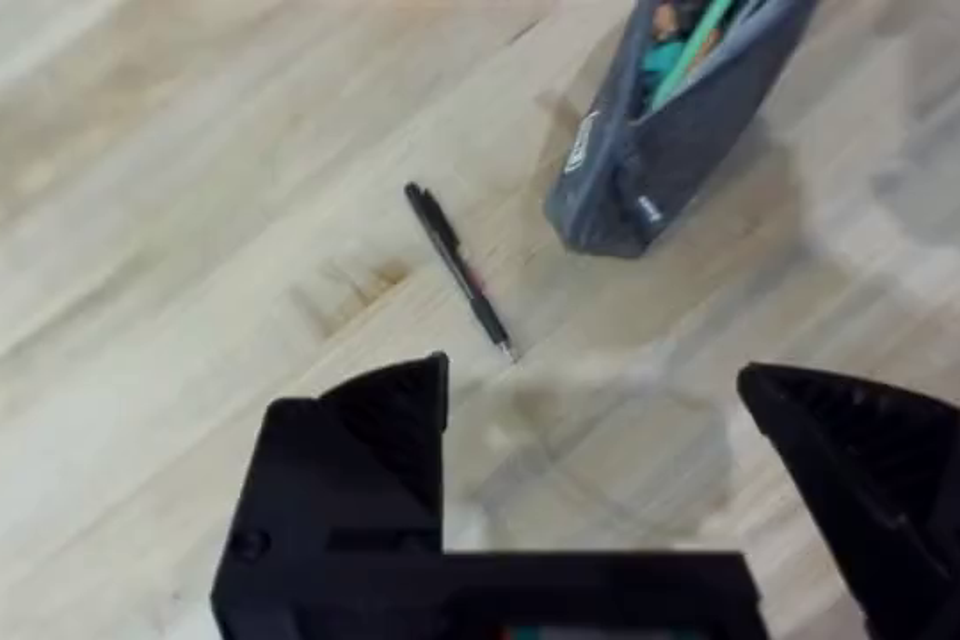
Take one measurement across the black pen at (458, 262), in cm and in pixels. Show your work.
Actual span: about 14.0 cm
Opposite edges: (412, 183), (515, 360)
Span in the image = sqrt((515 - 412)^2 + (360 - 183)^2) = 205 px
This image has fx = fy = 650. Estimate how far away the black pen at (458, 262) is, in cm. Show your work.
Depth = focal length * actual span / span in the image = 650 * 14.0 / 205 = 44.4 cm
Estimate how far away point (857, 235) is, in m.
0.421
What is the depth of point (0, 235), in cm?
46.7
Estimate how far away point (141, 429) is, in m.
0.435
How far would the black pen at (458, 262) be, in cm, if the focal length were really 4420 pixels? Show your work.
Depth = focal length * actual span / span in the image = 4420 * 14.0 / 205 = 301.9 cm
